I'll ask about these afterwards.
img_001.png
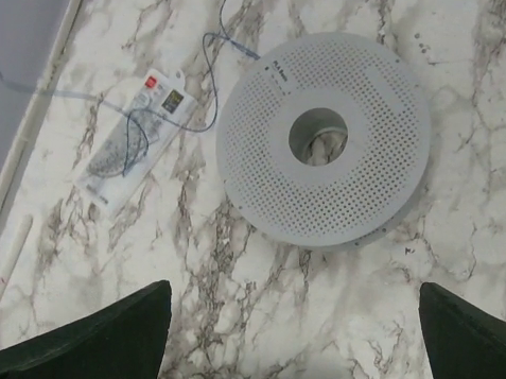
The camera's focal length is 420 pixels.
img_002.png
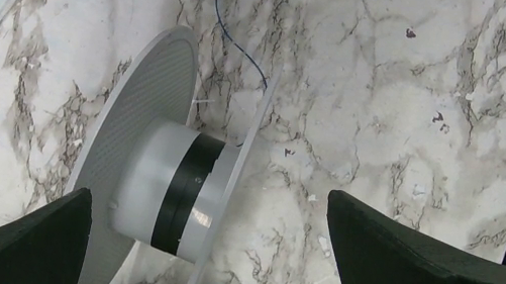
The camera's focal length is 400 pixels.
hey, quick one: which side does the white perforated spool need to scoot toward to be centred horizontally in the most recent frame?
right

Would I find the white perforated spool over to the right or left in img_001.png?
right

